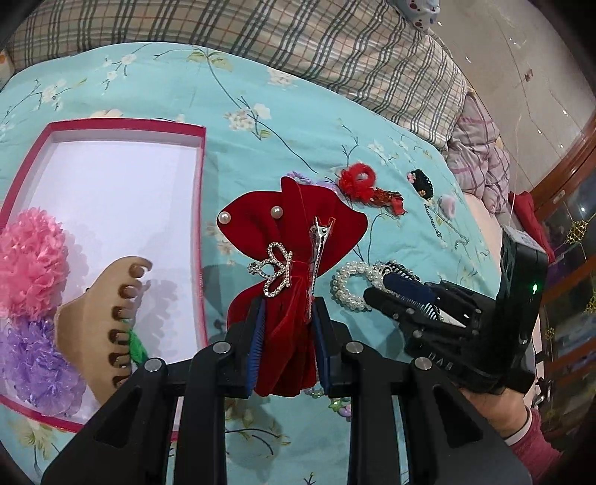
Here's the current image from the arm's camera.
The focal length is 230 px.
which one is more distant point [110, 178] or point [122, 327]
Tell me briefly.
That's point [110, 178].
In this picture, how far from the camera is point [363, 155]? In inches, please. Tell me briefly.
It's roughly 13.9 in from the lens.
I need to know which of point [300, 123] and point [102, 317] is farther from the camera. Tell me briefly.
Point [300, 123] is further away.
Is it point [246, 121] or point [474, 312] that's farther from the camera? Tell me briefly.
I think point [246, 121].
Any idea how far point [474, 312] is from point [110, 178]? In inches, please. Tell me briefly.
About 14.8 in.
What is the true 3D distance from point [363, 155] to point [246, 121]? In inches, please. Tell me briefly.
Estimated: 7.8 in.
